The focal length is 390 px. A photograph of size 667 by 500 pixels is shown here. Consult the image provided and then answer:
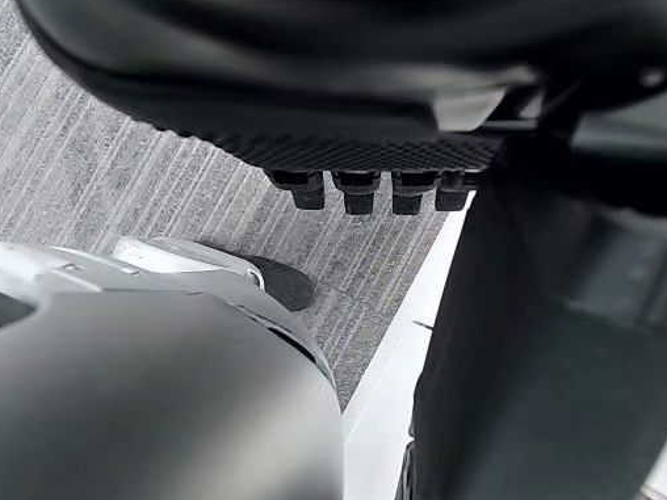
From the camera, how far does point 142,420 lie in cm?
9.3

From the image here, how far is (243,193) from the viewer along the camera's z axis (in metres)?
0.63

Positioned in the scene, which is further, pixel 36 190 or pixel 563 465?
pixel 36 190

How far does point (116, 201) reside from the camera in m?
0.61

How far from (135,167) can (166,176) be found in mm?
42

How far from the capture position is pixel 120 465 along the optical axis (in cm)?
8.3

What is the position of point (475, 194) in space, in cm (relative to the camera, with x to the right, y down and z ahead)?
(2.3, -0.9, 6.3)

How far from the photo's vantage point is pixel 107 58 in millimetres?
54

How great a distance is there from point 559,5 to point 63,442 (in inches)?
4.21

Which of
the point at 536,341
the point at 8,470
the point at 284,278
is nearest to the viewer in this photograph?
the point at 536,341

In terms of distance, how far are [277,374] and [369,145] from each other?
6.6 cm

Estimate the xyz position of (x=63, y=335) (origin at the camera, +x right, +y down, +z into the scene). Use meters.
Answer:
(-0.065, 0.021, 0.103)

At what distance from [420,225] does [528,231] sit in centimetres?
60.9

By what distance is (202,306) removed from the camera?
0.13 m

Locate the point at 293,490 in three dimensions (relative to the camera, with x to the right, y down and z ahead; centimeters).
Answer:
(-0.8, 5.0, 8.1)

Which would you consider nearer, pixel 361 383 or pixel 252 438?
pixel 252 438

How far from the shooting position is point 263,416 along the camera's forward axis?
0.09m

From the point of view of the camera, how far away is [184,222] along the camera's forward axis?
2.036ft

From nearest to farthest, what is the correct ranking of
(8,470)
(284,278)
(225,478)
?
(8,470), (225,478), (284,278)

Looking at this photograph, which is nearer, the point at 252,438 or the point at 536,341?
the point at 536,341

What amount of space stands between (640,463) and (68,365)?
11.1cm

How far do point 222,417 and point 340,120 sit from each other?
2.80 inches

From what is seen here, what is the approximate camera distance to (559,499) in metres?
0.05
